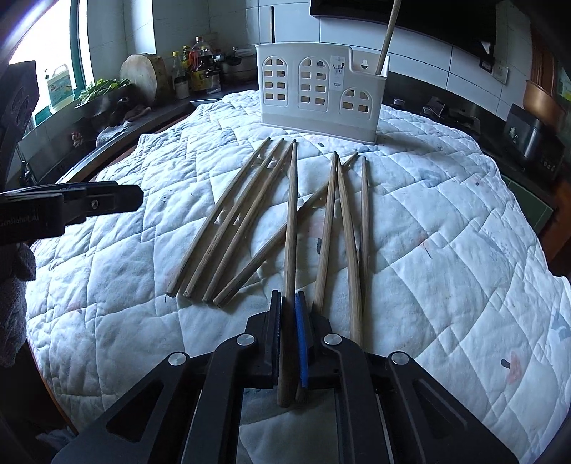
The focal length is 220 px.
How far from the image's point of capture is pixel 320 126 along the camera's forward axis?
286mm

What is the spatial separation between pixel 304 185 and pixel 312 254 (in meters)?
0.084

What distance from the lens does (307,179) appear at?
0.213 meters

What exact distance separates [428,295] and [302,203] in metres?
0.127

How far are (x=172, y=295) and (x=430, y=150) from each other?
0.404 metres

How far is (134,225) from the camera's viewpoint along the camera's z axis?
0.178 metres

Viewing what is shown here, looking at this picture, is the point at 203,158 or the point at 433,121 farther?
the point at 433,121

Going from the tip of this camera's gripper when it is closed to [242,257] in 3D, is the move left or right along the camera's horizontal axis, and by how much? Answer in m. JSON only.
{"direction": "left", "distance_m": 0.030}

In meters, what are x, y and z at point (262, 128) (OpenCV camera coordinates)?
(-0.034, -0.180, 0.311)

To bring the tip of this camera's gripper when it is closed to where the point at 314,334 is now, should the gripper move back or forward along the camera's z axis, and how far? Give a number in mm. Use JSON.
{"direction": "back", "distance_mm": 43}

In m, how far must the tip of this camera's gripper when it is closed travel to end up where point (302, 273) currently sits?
0.024

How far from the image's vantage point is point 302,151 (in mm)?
255

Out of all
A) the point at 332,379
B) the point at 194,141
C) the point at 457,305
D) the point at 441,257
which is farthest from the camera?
the point at 194,141

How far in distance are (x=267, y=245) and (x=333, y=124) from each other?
8.94 inches

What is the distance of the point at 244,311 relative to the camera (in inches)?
4.89

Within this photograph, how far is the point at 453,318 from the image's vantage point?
4.44 inches

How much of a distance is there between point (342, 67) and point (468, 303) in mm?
292

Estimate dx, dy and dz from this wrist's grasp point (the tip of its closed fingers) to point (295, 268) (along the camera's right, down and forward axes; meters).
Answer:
(0.006, -0.020, 0.009)

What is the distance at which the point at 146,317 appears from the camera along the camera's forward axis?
0.119 metres

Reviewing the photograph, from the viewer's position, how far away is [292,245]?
0.147 m

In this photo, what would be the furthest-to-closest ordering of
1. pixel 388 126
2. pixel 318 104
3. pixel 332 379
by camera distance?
pixel 388 126
pixel 318 104
pixel 332 379

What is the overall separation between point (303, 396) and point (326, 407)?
0.045ft

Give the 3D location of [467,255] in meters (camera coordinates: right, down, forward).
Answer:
(0.164, 0.011, 0.147)

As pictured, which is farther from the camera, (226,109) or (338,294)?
(226,109)

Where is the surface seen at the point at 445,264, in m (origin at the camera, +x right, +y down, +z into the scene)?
(0.130, 0.017, 0.142)

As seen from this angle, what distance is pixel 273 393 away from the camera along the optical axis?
92 mm

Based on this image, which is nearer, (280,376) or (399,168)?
(280,376)
